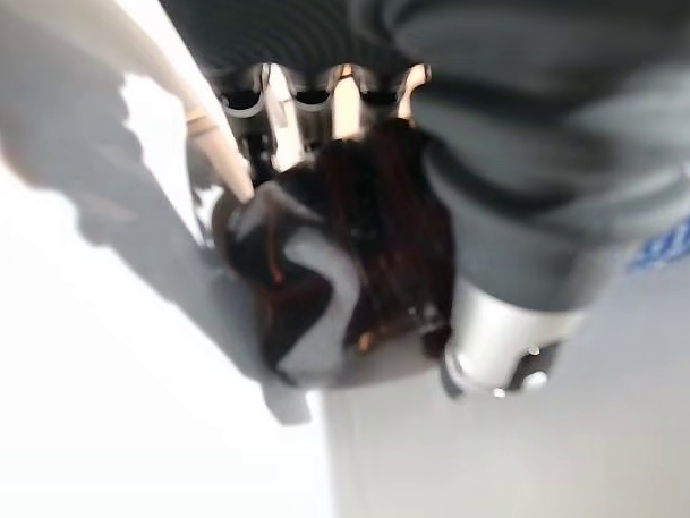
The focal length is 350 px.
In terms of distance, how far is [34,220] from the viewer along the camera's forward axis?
6.9 centimetres

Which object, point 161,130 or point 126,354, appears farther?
point 161,130

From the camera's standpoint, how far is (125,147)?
98 mm

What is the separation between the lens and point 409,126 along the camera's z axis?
93 millimetres

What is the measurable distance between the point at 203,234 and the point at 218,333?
32 mm

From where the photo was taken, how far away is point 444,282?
86 mm

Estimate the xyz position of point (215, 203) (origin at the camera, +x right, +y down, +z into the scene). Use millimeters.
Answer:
(-44, -19, 125)

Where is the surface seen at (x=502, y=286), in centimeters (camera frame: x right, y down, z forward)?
(3.0, 0.5, 6.6)

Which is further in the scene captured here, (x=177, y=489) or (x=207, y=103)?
(x=207, y=103)

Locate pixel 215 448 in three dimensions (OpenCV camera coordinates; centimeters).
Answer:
(-3.2, 4.8, 8.7)

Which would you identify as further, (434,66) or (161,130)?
(161,130)

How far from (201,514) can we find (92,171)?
0.082 metres

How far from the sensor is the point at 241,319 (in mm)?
112

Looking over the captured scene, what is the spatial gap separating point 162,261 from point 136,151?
3.2 cm

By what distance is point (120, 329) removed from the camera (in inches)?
3.00

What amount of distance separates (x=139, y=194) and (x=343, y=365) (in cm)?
7.2

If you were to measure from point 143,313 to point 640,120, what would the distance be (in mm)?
97

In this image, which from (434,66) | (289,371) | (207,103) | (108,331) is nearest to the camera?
(434,66)

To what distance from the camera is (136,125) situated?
10.5 centimetres

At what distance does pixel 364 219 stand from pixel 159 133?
0.070 m

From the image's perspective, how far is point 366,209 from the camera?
0.092m

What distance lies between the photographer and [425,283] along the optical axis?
88 millimetres

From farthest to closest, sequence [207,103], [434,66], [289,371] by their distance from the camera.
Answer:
1. [207,103]
2. [289,371]
3. [434,66]
